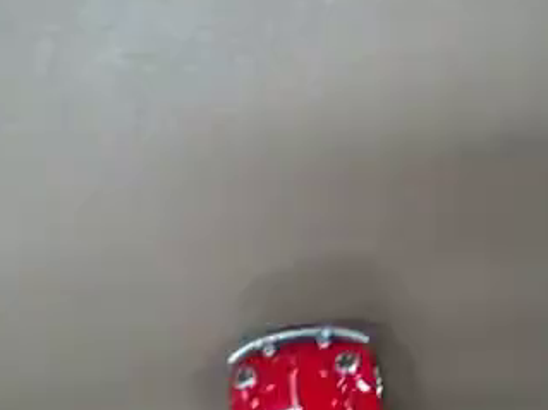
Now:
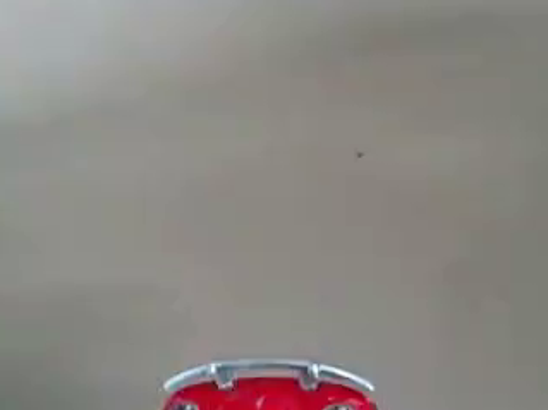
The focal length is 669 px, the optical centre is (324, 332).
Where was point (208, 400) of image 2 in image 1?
moved
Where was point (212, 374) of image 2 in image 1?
moved
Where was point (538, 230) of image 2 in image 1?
out of view
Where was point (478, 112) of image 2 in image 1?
out of view
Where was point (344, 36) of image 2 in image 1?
out of view
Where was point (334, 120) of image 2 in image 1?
out of view
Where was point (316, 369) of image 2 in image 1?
moved
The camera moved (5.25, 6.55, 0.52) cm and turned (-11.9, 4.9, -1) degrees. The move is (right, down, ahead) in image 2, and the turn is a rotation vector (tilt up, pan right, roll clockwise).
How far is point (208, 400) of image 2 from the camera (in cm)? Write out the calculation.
Match in image 1: it moved, so can't triangulate
Depth ≈ 13.6 cm
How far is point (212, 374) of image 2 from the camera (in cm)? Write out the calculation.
Match in image 1: it moved, so can't triangulate
Depth ≈ 13.9 cm
